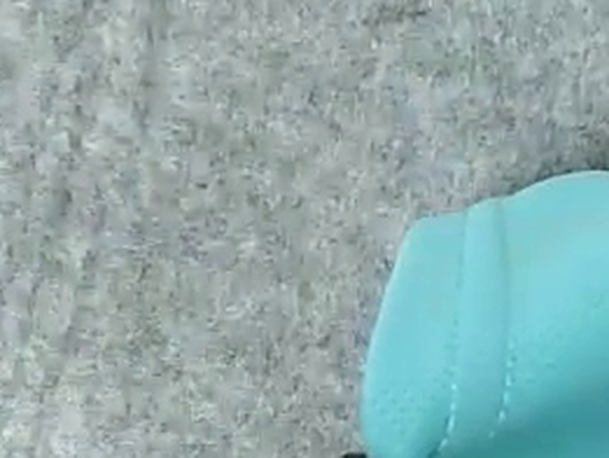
**Question:** If I'm looking through this camera, how far away is the spot at pixel (369, 328)? Answer in millimetres. Reply in plain English.
**Answer:** The spot at pixel (369, 328) lies at roughly 211 millimetres from the camera.

**Question:** What distance separates the spot at pixel (190, 377) from the camera? Answer in millimetres. Reply in plain English.
**Answer:** The photo places the spot at pixel (190, 377) at a depth of 216 millimetres.

**Question:** At what distance from the camera does the spot at pixel (169, 17) appear? Answer in millimetres. Reply in plain English.
**Answer:** The spot at pixel (169, 17) sits 210 millimetres from the camera.

**Question:** Could you estimate how far the spot at pixel (498, 52) is from the camera? Answer in millimetres. Reply in plain English.
**Answer:** Relative to the camera, the spot at pixel (498, 52) sits at a depth of 204 millimetres.

